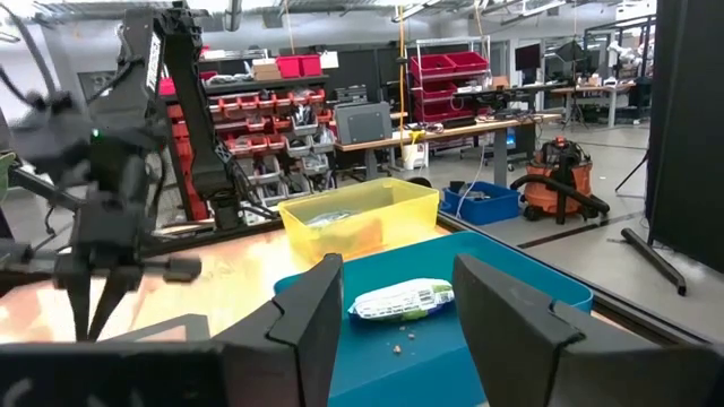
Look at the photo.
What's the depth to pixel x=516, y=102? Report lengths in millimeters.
3439 mm
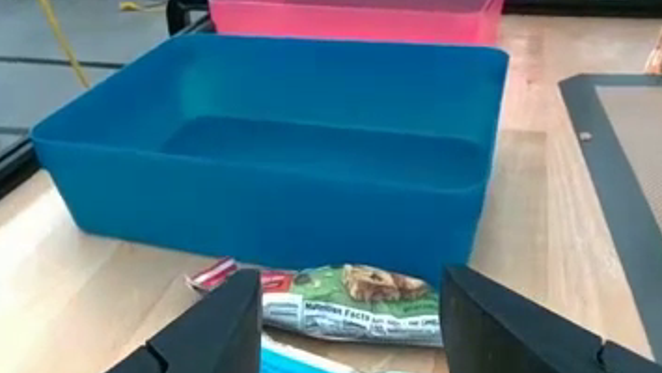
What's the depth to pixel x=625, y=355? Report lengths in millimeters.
74 mm
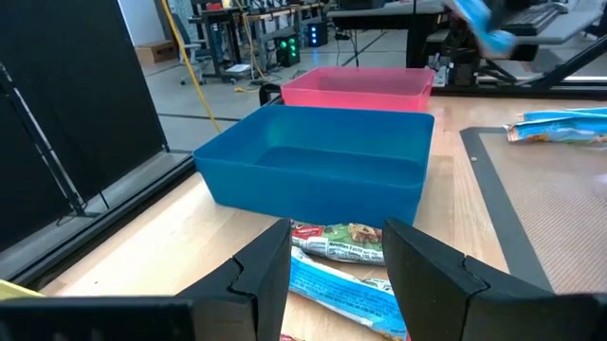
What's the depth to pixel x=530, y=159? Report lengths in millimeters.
409 mm
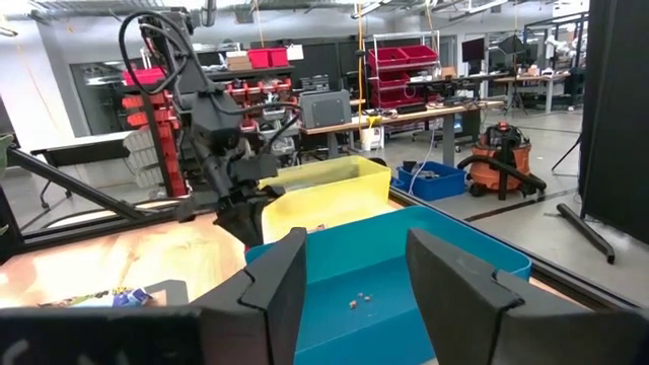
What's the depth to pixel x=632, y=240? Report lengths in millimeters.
1951 mm
